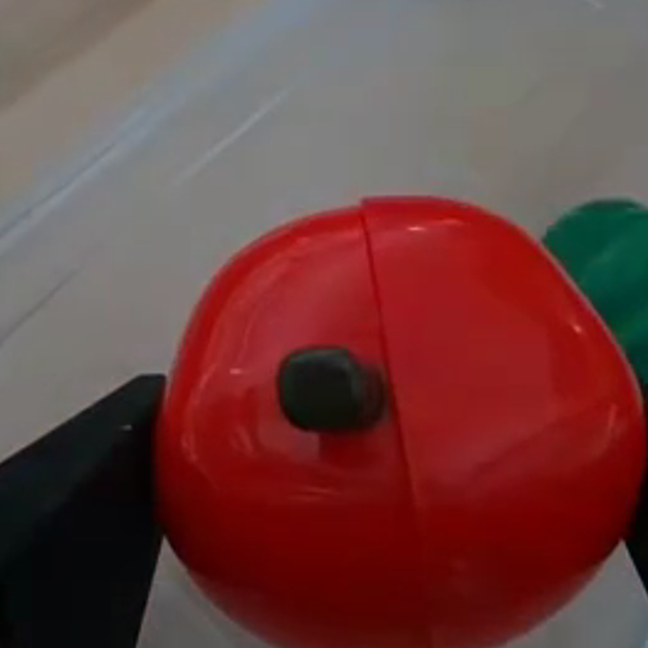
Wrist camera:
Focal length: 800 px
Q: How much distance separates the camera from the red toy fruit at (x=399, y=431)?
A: about 8.1 centimeters
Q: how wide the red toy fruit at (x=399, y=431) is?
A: about 5.2 centimeters
